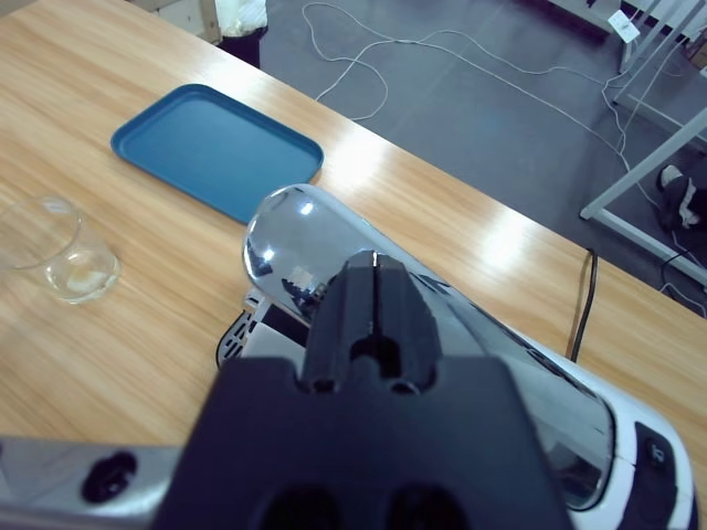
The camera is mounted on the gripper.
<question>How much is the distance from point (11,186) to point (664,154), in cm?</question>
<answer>184</answer>
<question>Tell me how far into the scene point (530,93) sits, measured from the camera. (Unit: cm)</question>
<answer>206</answer>
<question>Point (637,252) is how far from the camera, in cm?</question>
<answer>159</answer>
